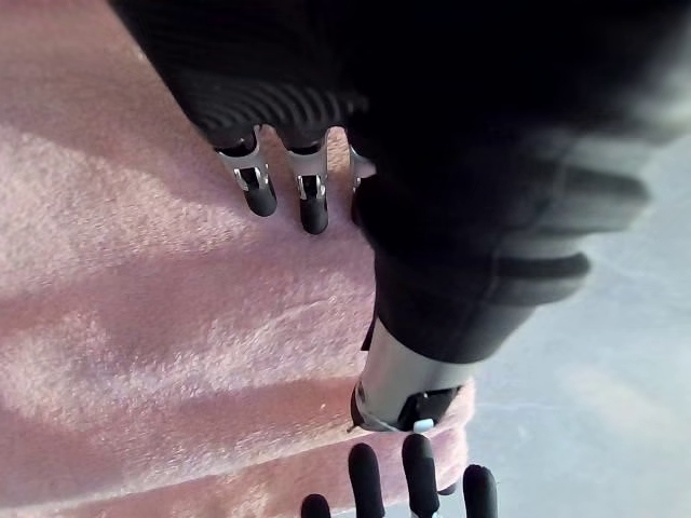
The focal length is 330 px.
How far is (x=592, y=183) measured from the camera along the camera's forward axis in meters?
0.056

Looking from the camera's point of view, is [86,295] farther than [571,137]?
Yes

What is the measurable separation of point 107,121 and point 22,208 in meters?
0.056

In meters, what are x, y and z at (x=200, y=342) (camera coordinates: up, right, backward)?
(-0.038, -0.081, -0.177)

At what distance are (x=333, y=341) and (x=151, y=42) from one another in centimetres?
14.7

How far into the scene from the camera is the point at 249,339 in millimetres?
180

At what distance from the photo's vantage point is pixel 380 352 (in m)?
0.103

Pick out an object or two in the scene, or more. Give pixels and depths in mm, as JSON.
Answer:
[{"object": "towel", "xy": [163, 357], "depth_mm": 177}]

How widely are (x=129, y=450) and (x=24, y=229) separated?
0.123 metres

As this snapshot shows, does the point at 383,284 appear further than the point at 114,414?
No

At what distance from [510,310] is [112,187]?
0.569ft

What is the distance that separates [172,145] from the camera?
151mm

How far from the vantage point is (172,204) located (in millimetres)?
160

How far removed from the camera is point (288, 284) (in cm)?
17.5

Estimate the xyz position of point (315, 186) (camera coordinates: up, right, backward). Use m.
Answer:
(0.038, -0.016, -0.148)

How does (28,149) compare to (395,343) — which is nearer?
(395,343)

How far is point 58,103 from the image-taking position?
14.0cm

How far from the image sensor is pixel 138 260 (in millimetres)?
164
